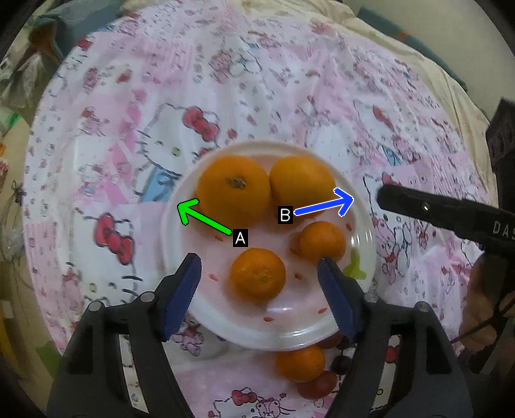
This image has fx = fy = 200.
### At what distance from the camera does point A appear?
Approximately 15.7 centimetres.

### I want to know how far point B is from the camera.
Approximately 19.9 centimetres.

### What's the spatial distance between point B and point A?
Approximately 17.0 centimetres.

